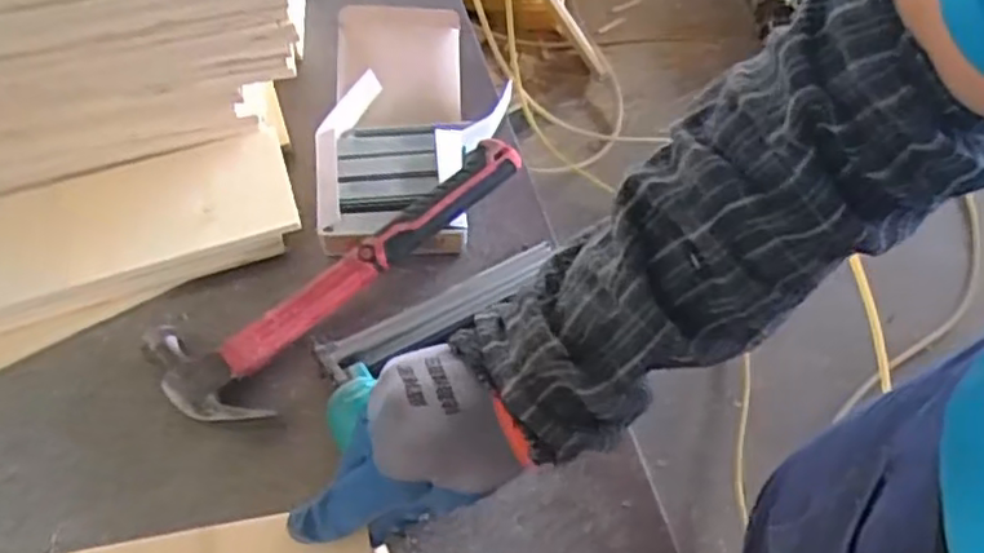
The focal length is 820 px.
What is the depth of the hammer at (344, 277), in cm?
67.0
